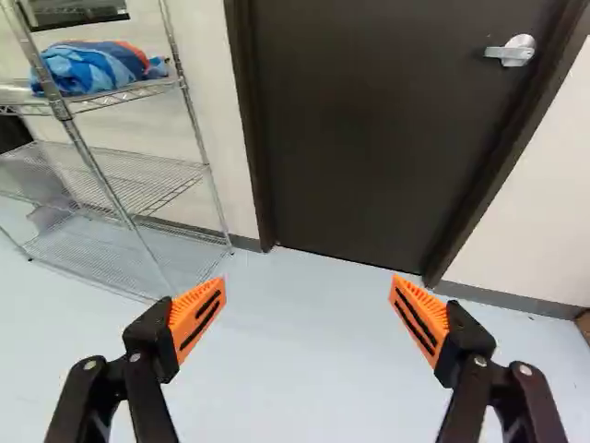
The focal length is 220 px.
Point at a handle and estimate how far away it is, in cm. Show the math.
Pixel: (512, 51)
Edge pixels: (507, 41), (518, 67)
Size in pixels = sqrt((518 - 507)^2 + (67 - 41)^2) = 28 px
Actual size: about 7.1 cm
Distance from the camera = focal length * actual size / size in pixels = 220 * 7.1 / 28 = 55.8 cm
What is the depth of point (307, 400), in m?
0.763
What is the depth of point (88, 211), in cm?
146.8
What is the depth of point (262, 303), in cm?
104.5
